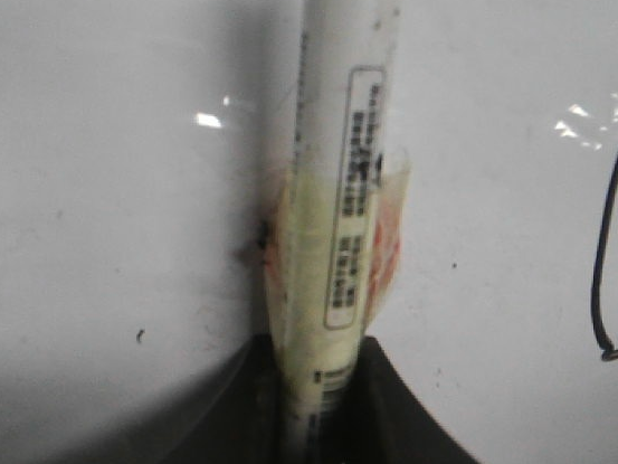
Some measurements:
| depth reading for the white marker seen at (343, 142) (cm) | 7 |
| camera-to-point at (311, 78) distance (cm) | 7 |
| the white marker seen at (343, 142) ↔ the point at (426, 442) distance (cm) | 4 |
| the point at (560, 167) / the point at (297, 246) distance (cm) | 8 |
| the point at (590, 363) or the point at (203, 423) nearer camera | point at (203, 423) |
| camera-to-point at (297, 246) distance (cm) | 8 |
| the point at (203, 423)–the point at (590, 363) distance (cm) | 11 |
